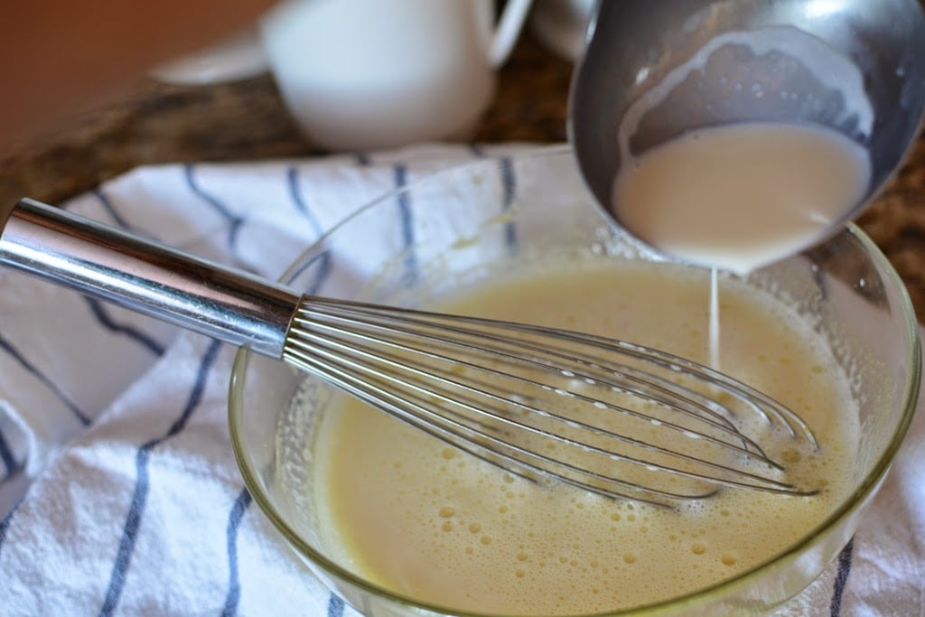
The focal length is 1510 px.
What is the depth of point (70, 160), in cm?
57.7
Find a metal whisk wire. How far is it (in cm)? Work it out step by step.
Pixel: (565, 369)
Edge pixels: (292, 335), (813, 446)
Size in the image = √((813 − 292)² + (446 − 335)²) = 533 px
Real size ≈ 14.5 cm
Distance = focal length × real size ÷ size in the image = 1510 × 14.5 ÷ 533 = 41.1 cm
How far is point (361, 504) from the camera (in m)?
0.42
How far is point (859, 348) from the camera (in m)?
0.43
